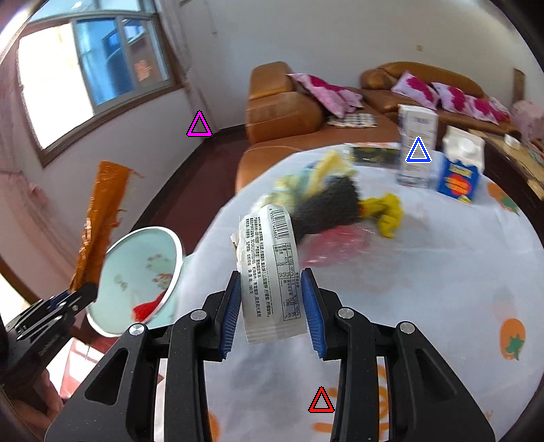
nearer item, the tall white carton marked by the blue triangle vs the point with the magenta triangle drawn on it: the tall white carton marked by the blue triangle
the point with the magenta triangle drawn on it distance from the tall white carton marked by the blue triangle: 2.48 meters
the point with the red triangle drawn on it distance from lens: 0.12 meters
